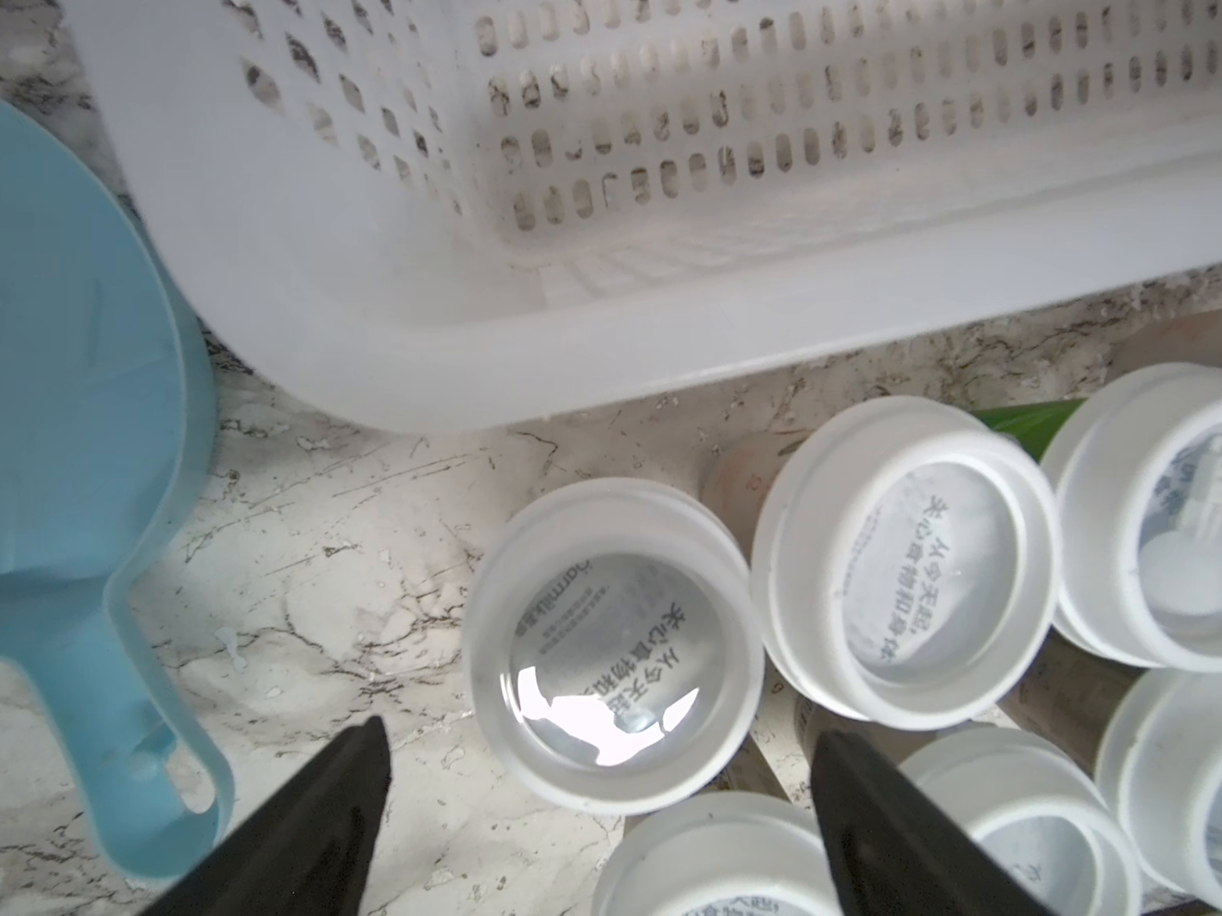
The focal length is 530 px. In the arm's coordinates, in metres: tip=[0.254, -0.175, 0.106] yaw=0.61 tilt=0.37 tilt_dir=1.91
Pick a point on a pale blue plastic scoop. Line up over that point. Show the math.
Pale blue plastic scoop: at (1, 426)
Where the gripper would land: (589, 691)
Offset right in the picture ≈ -0.177 m
Offset up in the picture ≈ 0.053 m
Picture right, in the arm's axes = (cos(yaw), sin(yaw)) = (cos(0.61), sin(0.61)) = (0.820, 0.573)
Picture up, in the arm's axes = (-sin(yaw), cos(yaw)) = (-0.573, 0.820)
Move = offset right × picture right + offset up × picture up = -0.177 × (0.820, 0.573) + 0.053 × (-0.573, 0.820) = (-0.176, -0.058) m
Target = tip + move = (0.254, -0.175) + (-0.176, -0.058) = (0.078, -0.233) m
Distance to move = √((-0.176)² + (-0.058)²) = 0.185 m
Lined up before moving (within 0.02 m)? 0.185 ≥ 0.02, so no
